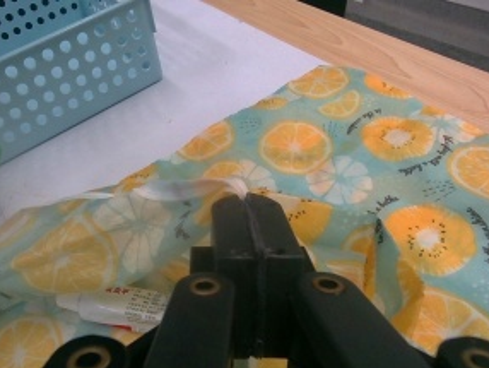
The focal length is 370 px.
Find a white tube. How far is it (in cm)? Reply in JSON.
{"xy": [113, 307], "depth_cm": 20.0}
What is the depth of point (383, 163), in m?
0.247
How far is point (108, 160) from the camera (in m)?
0.302
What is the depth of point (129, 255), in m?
0.195
